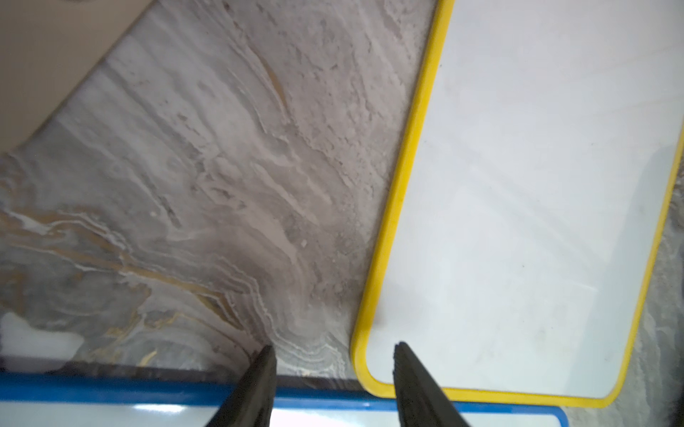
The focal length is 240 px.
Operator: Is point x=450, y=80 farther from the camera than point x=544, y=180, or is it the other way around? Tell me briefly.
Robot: Seen from the camera, of point x=450, y=80 and point x=544, y=180 the further one is point x=544, y=180.
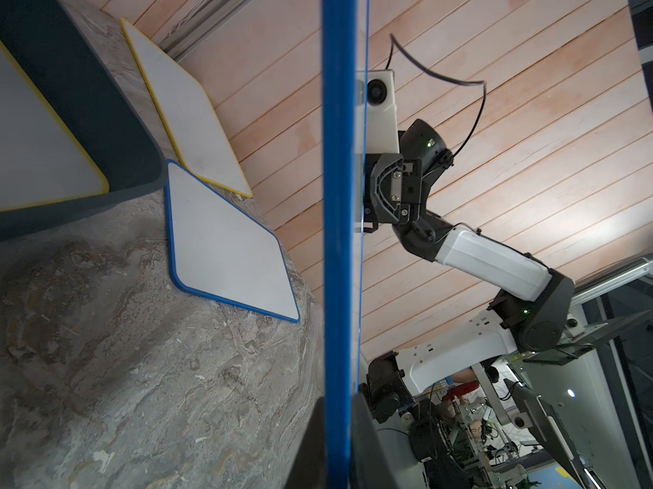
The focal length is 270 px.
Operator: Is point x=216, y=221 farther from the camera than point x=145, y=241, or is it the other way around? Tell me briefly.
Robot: Seen from the camera, of point x=216, y=221 and point x=145, y=241 the further one is point x=216, y=221.
